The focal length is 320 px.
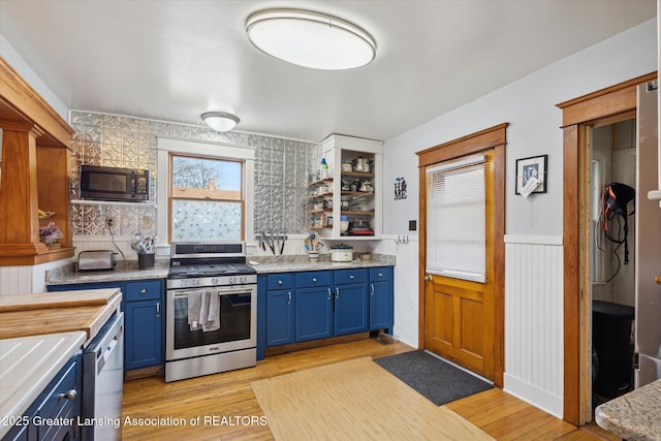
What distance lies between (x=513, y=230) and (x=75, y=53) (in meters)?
3.44

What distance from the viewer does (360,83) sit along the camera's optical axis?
8.54 ft

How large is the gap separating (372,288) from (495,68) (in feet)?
8.43

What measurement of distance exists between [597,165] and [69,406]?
441 cm

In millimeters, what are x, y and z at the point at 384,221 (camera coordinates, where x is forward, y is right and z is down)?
(4258, 714, 14)

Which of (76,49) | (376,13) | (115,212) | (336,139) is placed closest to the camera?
(376,13)

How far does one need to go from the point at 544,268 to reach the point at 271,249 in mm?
2844

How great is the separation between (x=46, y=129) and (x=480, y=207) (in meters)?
3.66

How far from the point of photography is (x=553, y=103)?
232 cm

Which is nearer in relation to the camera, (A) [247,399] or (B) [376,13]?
(B) [376,13]

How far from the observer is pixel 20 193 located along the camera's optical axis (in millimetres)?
2365

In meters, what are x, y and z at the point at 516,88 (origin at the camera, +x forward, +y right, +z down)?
(2.56, 1.48, -1.05)

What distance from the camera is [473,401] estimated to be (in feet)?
8.21

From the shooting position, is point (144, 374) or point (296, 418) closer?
point (296, 418)

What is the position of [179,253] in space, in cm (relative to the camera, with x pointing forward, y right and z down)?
(349, -163, 36)

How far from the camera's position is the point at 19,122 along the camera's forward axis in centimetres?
232

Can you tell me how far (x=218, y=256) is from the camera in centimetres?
367

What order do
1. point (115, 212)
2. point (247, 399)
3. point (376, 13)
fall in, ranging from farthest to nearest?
point (115, 212)
point (247, 399)
point (376, 13)

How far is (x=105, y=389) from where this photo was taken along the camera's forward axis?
152cm

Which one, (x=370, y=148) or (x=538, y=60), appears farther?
(x=370, y=148)

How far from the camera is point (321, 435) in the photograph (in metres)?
2.06

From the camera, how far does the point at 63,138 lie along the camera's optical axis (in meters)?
2.94

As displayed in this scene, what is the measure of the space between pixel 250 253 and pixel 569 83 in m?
3.40
